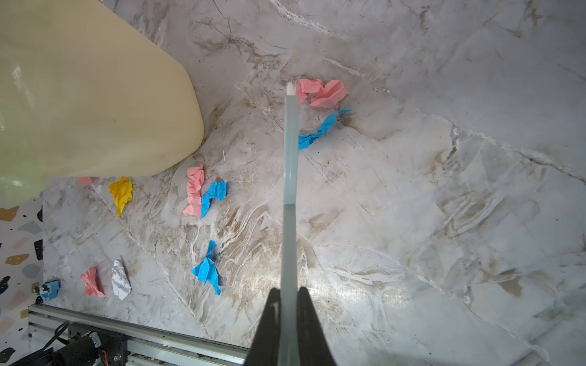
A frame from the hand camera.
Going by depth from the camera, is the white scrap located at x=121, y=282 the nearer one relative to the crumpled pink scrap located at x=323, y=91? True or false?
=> false
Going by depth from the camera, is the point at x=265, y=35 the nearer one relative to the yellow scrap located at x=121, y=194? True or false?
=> true
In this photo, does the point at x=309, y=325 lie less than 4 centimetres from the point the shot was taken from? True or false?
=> false
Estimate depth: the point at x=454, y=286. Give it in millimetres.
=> 247 millimetres
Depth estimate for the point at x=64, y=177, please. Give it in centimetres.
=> 54.1 centimetres
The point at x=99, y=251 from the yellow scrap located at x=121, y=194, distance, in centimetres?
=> 15.6 centimetres
